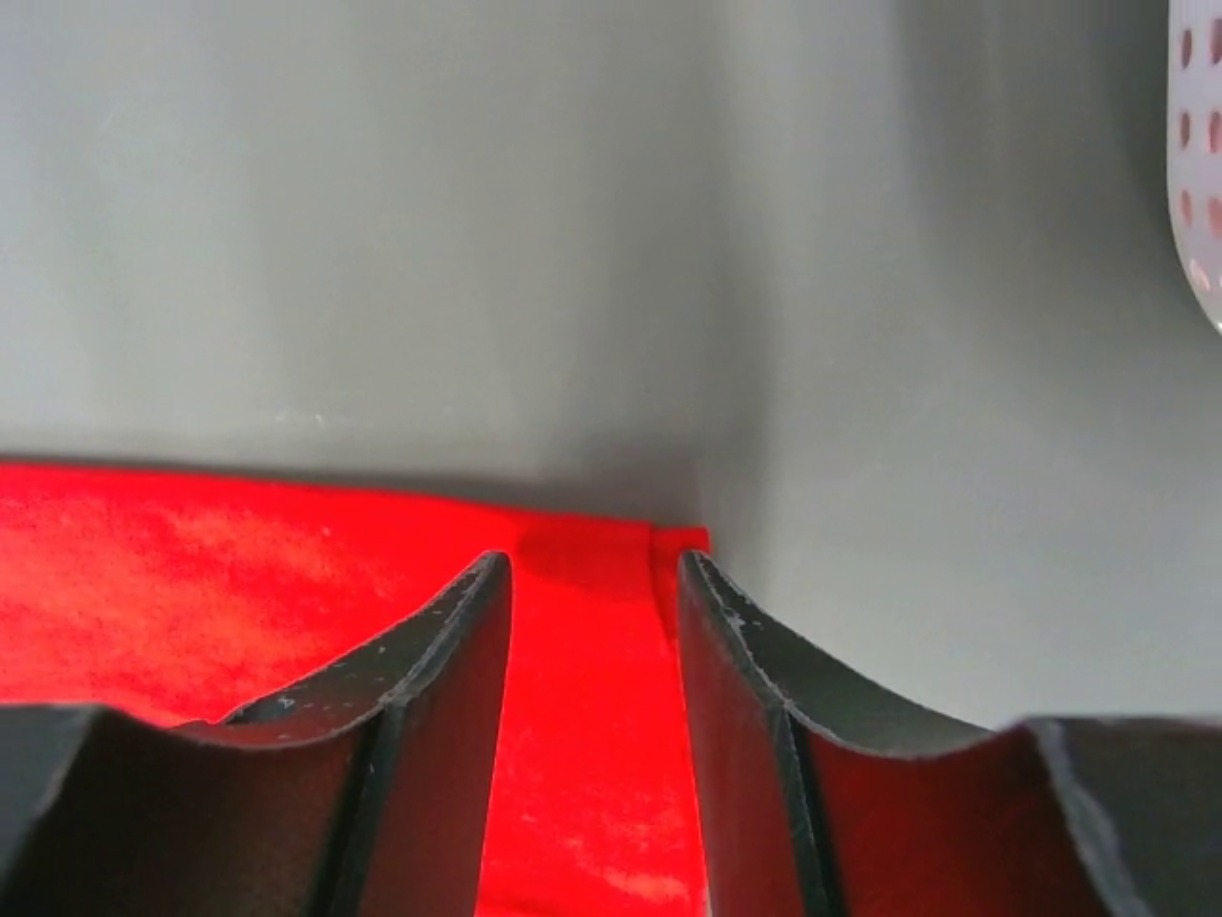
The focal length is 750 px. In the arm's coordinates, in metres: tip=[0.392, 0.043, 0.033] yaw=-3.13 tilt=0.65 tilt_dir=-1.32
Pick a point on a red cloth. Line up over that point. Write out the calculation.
Red cloth: at (167, 597)
Where the gripper would land: (600, 550)
Offset right in the picture ≈ -0.110 m
Offset up in the picture ≈ -0.022 m
Picture right, in the arm's axes = (cos(yaw), sin(yaw)) = (cos(-3.13), sin(-3.13)) = (-1.000, -0.012)
Picture up, in the arm's axes = (-sin(yaw), cos(yaw)) = (0.012, -1.000)
Move = offset right × picture right + offset up × picture up = -0.110 × (-1.000, -0.012) + (-0.022) × (0.012, -1.000) = (0.110, 0.023) m
New position = tip + move = (0.392, 0.043) + (0.110, 0.023) = (0.502, 0.066) m
Distance to move = √(0.110² + 0.023²) = 0.112 m
Lined up to begin with (within 0.02 m)? 0.112 ≥ 0.02, so no
